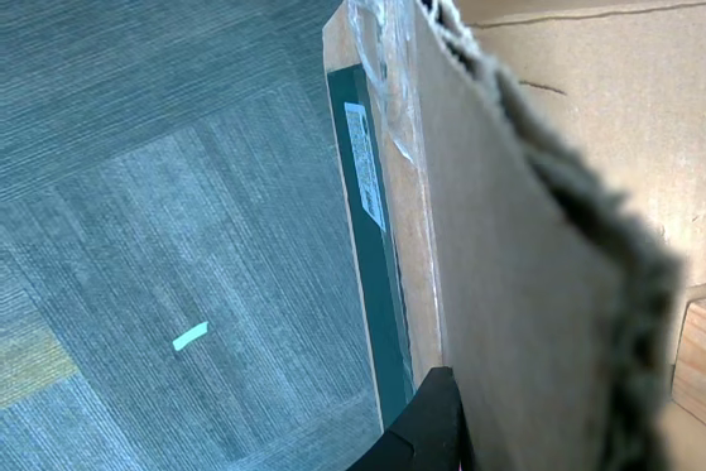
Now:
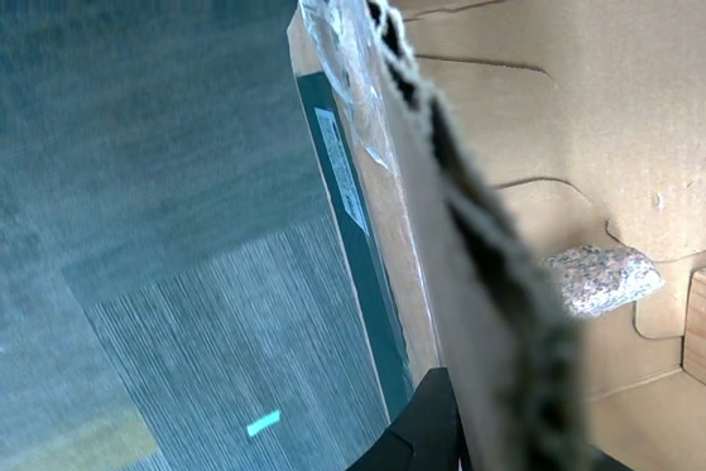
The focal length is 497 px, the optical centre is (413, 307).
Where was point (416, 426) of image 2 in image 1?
on the gripper
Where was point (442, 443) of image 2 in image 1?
on the gripper
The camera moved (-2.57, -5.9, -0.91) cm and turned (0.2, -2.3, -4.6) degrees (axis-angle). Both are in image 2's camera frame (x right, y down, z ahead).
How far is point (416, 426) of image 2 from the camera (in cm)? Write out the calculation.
Match in image 1: it moves with the camera, so can't triangulate
Depth by eye ≈ 7.4 cm
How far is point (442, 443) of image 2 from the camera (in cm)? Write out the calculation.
Match in image 1: it moves with the camera, so can't triangulate
Depth by eye ≈ 6.8 cm
